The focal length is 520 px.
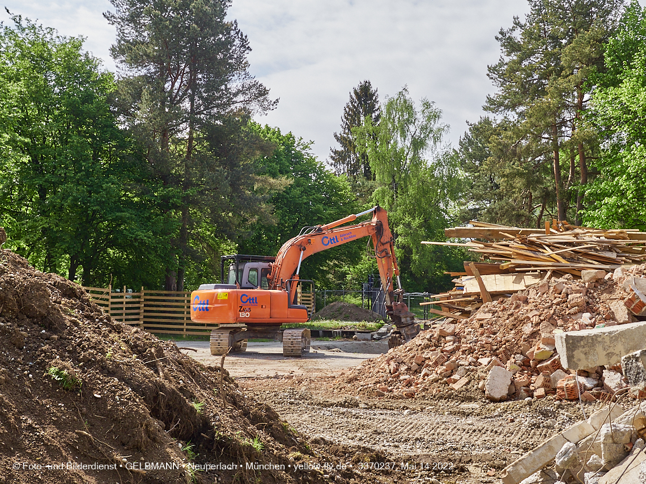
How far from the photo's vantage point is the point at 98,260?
76.0 ft

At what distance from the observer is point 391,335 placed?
1309 cm

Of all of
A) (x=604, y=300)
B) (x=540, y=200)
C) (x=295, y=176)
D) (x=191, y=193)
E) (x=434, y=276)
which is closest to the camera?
(x=604, y=300)

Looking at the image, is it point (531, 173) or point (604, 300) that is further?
point (531, 173)

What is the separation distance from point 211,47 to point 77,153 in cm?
703

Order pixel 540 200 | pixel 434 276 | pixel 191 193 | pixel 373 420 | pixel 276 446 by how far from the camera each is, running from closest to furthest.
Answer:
1. pixel 276 446
2. pixel 373 420
3. pixel 191 193
4. pixel 540 200
5. pixel 434 276

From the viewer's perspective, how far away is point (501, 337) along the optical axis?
7.91m

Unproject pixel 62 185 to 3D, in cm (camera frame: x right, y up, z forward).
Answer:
(-1038, 225, 2053)

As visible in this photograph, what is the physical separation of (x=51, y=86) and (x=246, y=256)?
555 inches

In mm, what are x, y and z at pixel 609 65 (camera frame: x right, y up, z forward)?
(12291, 7562, 22156)

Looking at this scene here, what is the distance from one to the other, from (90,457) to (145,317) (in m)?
20.2

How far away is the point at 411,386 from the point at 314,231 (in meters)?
7.20

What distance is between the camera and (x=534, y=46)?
25.2 meters

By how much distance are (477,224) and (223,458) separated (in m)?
9.27

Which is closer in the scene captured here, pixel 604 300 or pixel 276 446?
pixel 276 446

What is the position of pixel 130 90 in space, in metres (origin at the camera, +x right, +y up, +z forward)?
(-7.89, 6.21, 21.12)

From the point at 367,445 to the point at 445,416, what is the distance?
156 cm

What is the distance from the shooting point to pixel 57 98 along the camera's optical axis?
71.4 feet

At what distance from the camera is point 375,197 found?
33.6m

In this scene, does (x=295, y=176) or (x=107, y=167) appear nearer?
(x=107, y=167)

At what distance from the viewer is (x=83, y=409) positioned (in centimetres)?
291

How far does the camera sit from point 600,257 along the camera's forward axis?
9.02 metres

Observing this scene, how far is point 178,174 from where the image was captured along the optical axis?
72.4 ft
